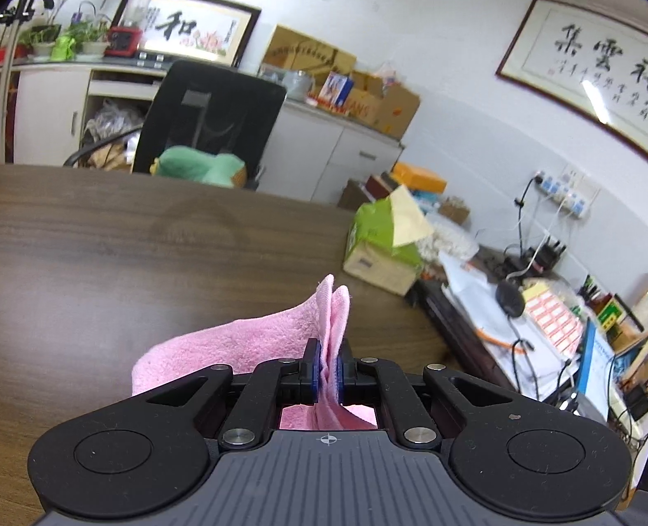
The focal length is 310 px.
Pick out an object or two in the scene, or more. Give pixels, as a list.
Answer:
- soft pink terry towel (257, 344)

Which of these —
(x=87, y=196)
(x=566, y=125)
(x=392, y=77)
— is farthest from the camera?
(x=392, y=77)

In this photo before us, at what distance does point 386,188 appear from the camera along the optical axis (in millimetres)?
1235

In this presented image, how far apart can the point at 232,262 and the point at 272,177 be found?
50.29 inches

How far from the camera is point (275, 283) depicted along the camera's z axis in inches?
12.98

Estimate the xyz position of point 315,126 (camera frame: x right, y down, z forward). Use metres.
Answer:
(-0.044, -0.674, 1.420)

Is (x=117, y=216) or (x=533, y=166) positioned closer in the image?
(x=117, y=216)

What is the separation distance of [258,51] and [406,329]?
6.062 ft

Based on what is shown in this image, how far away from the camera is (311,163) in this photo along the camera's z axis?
1541 mm

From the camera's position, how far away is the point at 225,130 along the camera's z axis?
886 mm

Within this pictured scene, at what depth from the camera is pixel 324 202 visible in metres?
1.701

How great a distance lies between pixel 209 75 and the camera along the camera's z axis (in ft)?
2.635

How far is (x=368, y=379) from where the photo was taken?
0.100m

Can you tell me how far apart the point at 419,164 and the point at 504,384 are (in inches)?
58.03

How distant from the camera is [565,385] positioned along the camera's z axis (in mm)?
350

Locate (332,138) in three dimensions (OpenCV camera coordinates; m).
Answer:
(0.039, -0.639, 1.487)

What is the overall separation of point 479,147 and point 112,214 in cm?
143.3

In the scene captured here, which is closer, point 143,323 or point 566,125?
point 143,323
